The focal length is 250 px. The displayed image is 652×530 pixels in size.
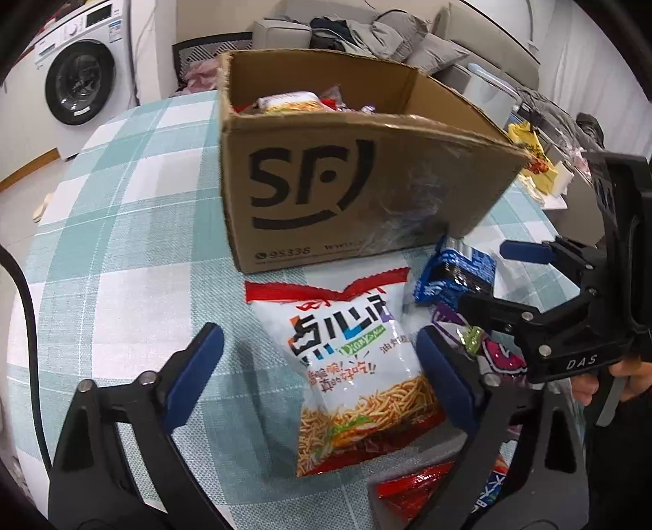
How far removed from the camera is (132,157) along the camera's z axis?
0.214m

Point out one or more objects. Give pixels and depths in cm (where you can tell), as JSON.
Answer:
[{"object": "yellow bag", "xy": [529, 150]}, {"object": "sofa", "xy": [284, 35]}, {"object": "washing machine", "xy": [82, 82]}, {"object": "red packet", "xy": [412, 489]}, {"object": "open cardboard SF box", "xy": [326, 195], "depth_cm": 11.6}]

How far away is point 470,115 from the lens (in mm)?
165

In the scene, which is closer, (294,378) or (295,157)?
(295,157)

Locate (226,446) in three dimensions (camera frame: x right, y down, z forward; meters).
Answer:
(-0.048, 0.099, 0.095)

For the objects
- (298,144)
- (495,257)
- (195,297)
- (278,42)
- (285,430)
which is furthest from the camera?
(278,42)

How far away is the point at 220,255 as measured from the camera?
0.162 meters

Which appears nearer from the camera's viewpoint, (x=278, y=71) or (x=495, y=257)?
(x=278, y=71)

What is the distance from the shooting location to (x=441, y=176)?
12.7 centimetres

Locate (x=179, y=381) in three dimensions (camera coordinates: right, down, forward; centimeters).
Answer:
(-4.5, 4.1, 6.4)

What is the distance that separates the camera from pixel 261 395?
0.382 ft

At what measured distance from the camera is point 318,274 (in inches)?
6.51

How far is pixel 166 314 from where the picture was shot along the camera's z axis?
13.1 centimetres

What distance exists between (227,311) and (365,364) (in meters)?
0.089

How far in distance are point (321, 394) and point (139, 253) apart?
0.158 m

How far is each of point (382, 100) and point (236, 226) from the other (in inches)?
8.33

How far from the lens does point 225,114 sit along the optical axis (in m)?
0.074

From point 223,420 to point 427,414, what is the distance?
0.100 meters
